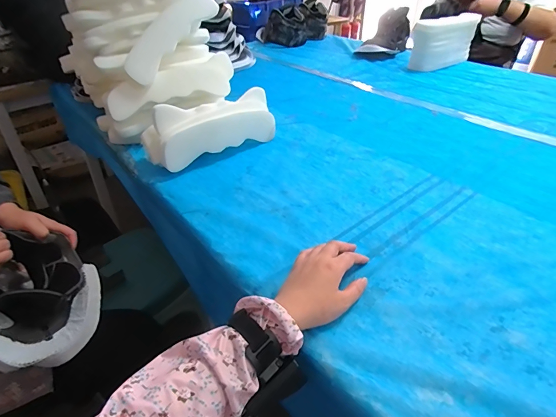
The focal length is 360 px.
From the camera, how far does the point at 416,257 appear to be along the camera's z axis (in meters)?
0.512

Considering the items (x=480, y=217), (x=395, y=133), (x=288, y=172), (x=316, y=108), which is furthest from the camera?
(x=316, y=108)

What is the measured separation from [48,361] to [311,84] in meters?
0.941

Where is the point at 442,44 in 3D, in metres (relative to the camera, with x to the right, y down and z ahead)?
(0.501, -0.504, 1.113)

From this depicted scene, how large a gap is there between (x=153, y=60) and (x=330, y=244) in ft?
1.837

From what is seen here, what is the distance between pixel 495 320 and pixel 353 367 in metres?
0.179

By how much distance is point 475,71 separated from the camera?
1153 millimetres

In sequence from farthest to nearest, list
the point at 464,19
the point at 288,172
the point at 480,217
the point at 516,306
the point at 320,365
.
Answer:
1. the point at 464,19
2. the point at 288,172
3. the point at 480,217
4. the point at 516,306
5. the point at 320,365

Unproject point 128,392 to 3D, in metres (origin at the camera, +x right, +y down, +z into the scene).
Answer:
(-0.131, 0.160, 0.315)

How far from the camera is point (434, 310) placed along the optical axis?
0.444 metres

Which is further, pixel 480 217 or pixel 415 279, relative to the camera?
pixel 480 217

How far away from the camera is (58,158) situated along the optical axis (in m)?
2.253

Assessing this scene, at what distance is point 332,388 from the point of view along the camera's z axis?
38.5cm

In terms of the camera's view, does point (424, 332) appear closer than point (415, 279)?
Yes

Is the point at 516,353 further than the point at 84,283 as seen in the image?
No

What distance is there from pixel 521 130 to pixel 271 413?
3.240ft

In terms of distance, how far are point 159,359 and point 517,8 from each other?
1703 millimetres

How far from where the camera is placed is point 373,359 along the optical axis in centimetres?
39.2

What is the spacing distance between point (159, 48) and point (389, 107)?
22.63 inches

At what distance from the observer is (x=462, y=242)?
0.538 meters

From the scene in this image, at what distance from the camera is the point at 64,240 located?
66.8 centimetres

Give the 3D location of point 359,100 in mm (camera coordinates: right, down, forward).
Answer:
(217, -292, 976)

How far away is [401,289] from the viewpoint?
47.0 centimetres
